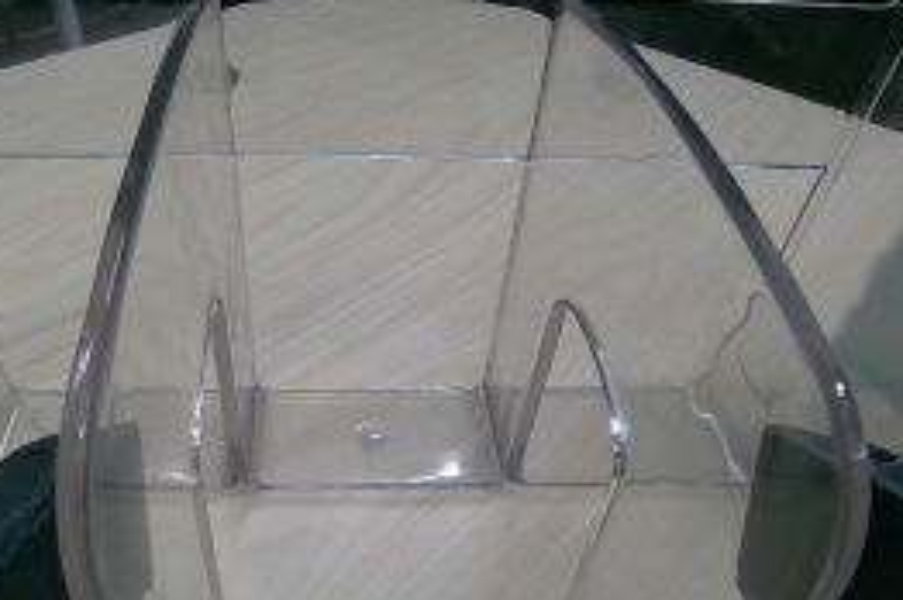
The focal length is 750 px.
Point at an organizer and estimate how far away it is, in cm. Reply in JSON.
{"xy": [429, 477], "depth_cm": 22.8}
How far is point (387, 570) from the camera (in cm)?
20.5
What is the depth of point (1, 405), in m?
0.25
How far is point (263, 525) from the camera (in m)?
0.21
